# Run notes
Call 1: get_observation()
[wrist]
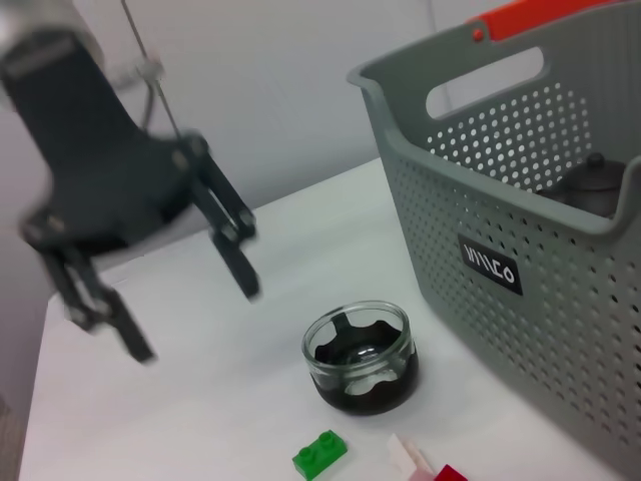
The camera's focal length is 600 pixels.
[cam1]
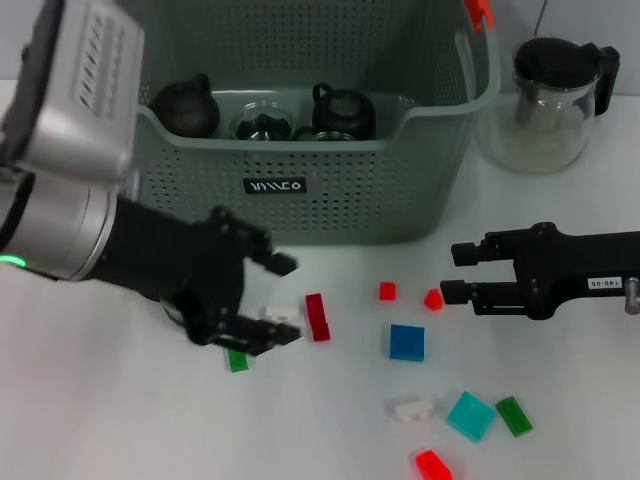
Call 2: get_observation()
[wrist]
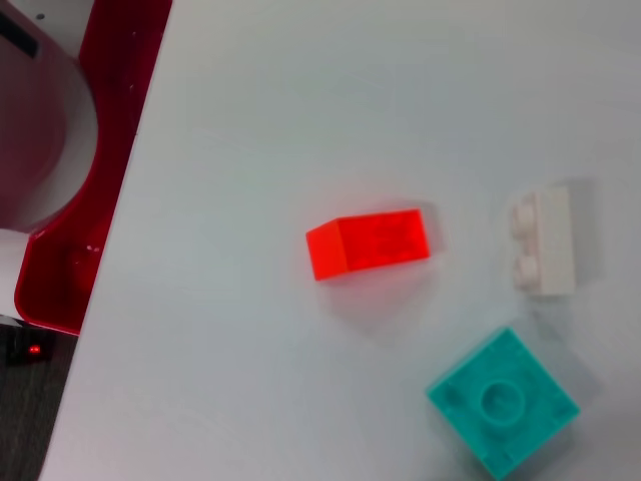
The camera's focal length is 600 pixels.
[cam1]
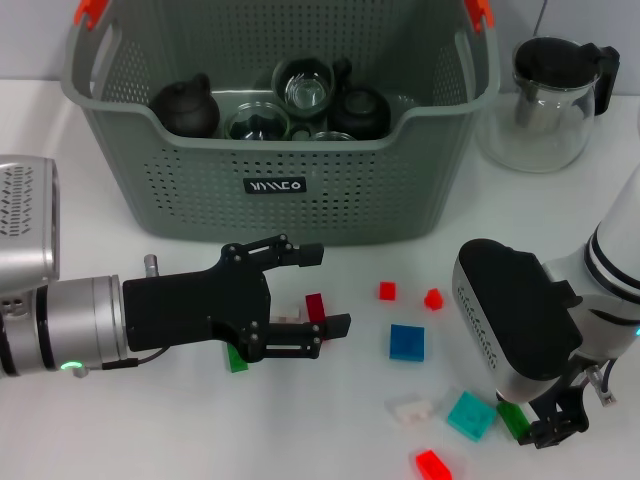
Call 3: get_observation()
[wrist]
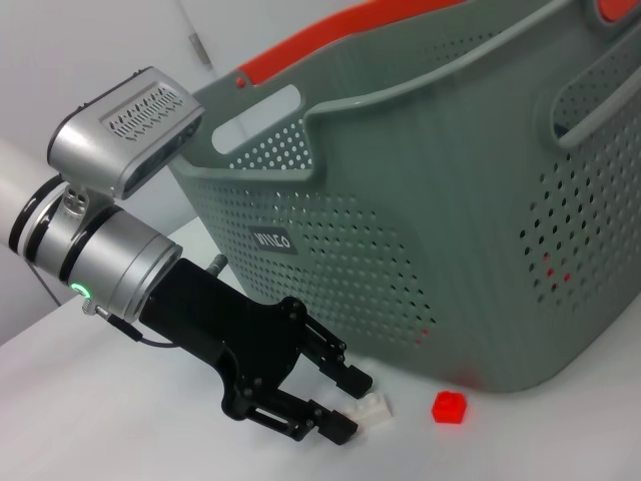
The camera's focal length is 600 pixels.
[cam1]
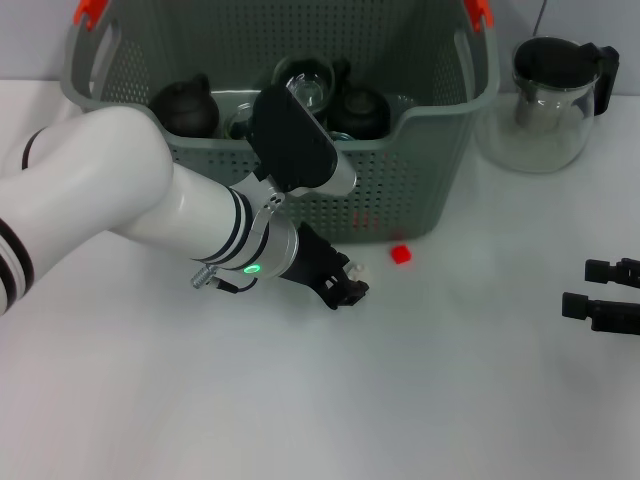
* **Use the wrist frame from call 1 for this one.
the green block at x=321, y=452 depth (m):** 0.38
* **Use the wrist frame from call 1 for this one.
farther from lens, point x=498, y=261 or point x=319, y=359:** point x=319, y=359
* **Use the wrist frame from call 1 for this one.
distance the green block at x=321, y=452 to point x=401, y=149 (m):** 0.19
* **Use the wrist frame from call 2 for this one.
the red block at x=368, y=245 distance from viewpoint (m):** 0.18
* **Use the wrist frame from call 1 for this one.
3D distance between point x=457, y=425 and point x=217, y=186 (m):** 0.20
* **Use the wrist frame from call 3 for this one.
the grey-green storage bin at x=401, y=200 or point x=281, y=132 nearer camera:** grey-green storage bin at x=401, y=200
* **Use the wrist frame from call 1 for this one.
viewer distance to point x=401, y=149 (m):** 0.37
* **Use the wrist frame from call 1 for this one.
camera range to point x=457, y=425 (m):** 0.37
